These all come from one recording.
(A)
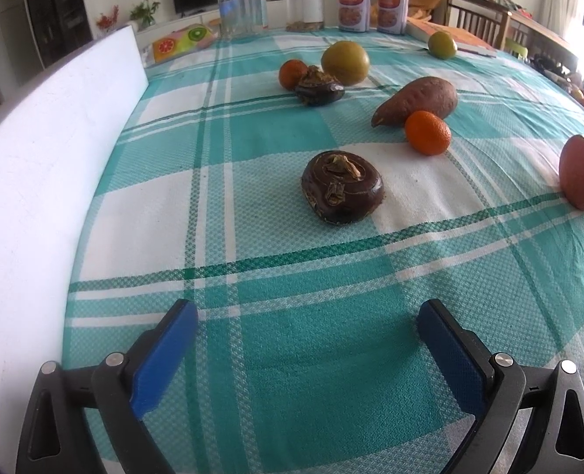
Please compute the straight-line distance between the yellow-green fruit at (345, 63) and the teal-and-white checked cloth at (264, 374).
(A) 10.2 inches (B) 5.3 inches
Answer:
A
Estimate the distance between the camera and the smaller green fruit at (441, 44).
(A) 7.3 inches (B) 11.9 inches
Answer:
B
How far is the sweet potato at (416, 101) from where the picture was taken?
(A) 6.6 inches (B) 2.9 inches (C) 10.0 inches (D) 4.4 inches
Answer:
A
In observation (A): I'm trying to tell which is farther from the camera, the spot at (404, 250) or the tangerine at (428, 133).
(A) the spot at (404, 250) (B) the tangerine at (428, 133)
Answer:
B
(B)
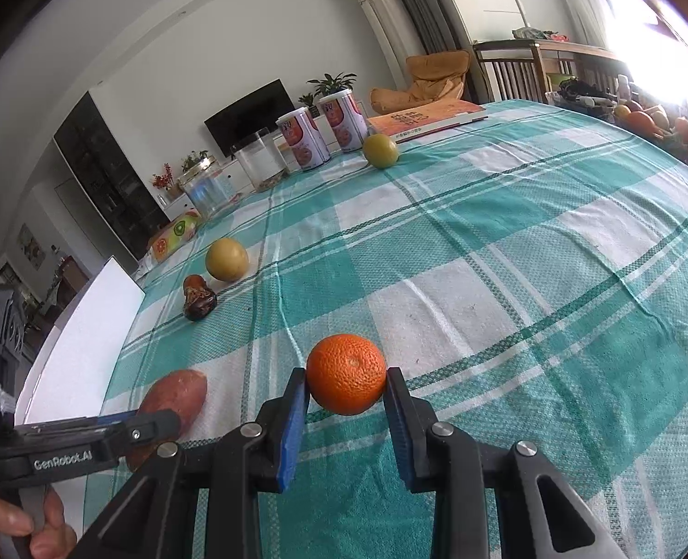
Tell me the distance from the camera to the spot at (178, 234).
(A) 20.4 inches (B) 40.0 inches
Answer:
A
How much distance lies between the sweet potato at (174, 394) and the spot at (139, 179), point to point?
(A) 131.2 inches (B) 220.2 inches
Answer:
A
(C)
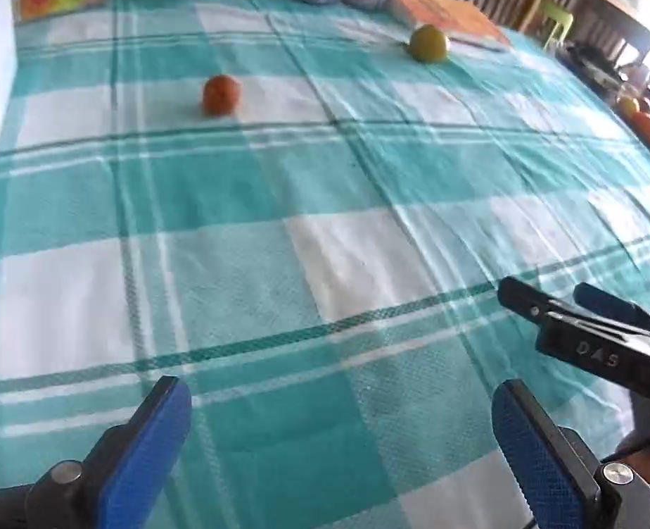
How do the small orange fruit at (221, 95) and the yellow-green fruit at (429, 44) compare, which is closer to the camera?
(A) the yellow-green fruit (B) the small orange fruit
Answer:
B
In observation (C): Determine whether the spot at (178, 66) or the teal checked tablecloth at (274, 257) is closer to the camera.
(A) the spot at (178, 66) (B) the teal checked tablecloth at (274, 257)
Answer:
B
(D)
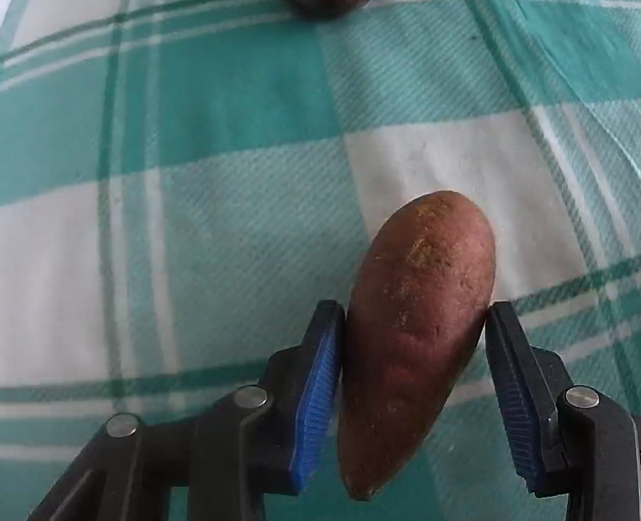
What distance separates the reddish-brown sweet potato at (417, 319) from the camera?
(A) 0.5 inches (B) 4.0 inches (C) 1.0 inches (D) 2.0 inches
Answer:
B
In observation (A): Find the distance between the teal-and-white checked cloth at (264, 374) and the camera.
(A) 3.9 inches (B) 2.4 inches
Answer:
A
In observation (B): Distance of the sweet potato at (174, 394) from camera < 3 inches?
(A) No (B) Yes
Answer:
A
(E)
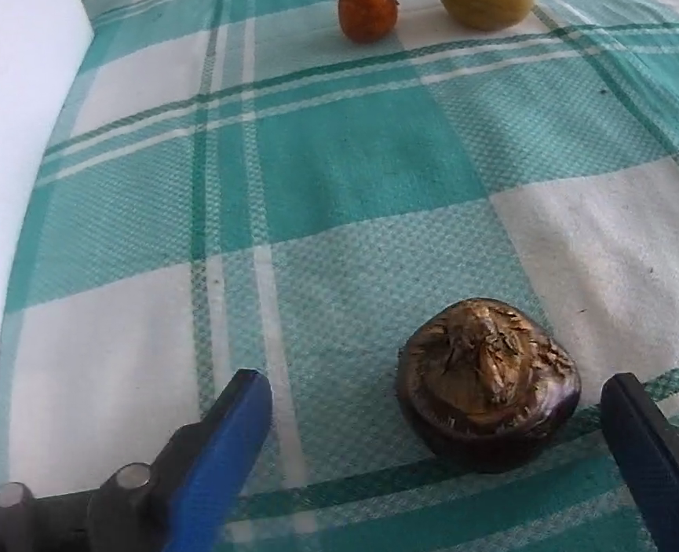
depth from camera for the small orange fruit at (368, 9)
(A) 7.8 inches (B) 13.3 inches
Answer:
A
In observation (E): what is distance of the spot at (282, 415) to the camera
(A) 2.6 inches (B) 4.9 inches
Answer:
B
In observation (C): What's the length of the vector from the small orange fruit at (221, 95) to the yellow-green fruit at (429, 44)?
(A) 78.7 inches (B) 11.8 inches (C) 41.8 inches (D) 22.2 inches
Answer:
B
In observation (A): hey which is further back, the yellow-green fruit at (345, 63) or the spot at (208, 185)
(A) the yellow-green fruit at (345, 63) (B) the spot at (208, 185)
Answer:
A
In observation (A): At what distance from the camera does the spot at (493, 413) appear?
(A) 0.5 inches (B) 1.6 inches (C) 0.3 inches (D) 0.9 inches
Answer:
B
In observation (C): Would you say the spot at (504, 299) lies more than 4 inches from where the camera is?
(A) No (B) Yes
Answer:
B
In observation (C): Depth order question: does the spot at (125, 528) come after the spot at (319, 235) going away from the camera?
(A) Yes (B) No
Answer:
B
